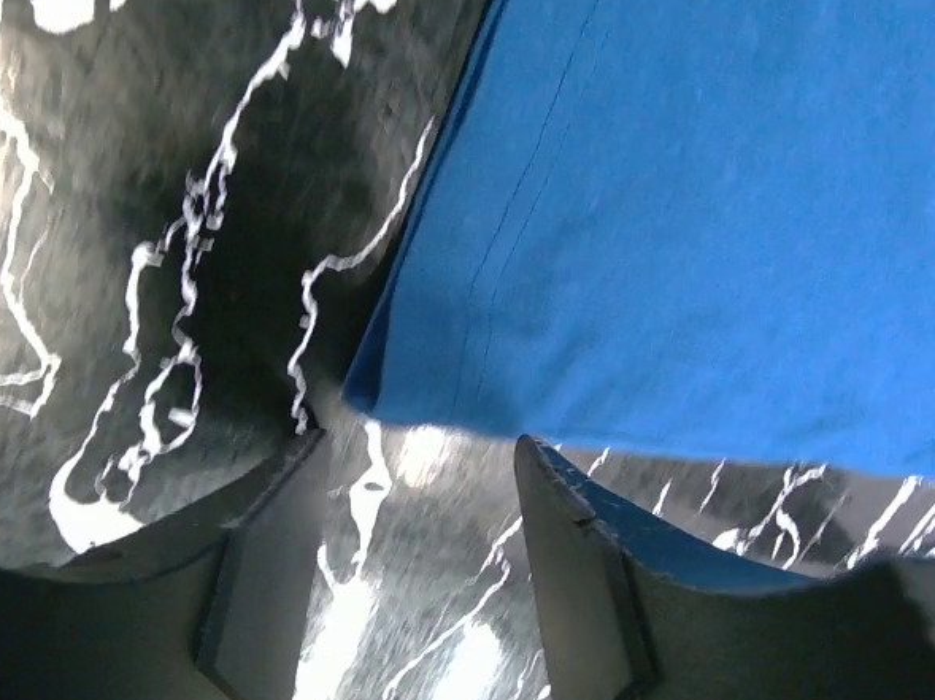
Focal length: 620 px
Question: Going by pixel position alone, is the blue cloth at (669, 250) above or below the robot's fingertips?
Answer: Above.

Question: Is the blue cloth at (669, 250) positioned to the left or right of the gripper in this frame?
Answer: Right.

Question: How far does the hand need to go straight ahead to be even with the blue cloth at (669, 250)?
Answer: 50 millimetres.

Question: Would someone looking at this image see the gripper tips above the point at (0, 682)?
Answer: Yes.

